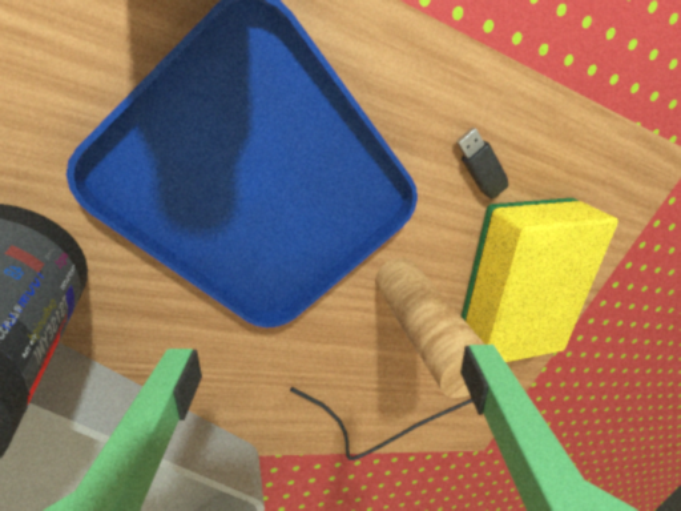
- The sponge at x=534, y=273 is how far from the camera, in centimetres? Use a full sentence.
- The sponge at x=534, y=273 sits 24.2cm from the camera.
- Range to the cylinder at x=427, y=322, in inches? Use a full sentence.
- From where the picture was taken, the cylinder at x=427, y=322 is about 8.0in away.
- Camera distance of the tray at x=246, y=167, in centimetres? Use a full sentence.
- Measured from the camera, the tray at x=246, y=167 is 19.8cm away.
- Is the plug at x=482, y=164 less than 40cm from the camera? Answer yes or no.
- Yes.
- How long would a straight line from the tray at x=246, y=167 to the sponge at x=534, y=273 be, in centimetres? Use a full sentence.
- The tray at x=246, y=167 and the sponge at x=534, y=273 are 18.0cm apart.
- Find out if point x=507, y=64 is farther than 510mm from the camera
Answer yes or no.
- No.
